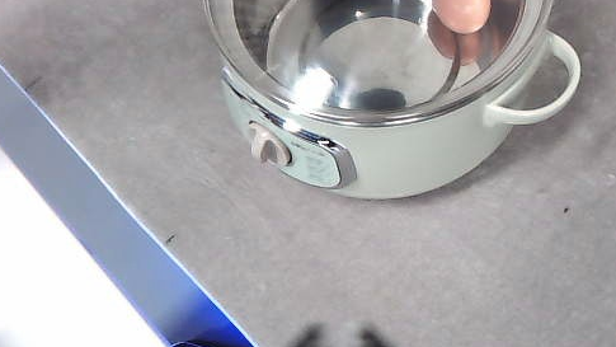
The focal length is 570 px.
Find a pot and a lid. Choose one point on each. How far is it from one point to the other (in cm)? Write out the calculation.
Pot: at (353, 94), depth ≈ 49.3 cm
Lid: at (346, 51), depth ≈ 50.9 cm
Difference in the image plane ≈ 4.2 cm
Depth difference = 50.9 − 49.3 = 1.6 cm
Total distance = √(difference in the image plane² + depth difference²) = √(4.2² + 1.6²) = 4.5 cm
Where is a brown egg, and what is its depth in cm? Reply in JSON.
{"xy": [445, 38], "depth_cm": 47.8}
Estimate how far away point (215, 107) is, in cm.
52.9
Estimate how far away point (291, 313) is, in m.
0.457
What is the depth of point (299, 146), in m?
0.393
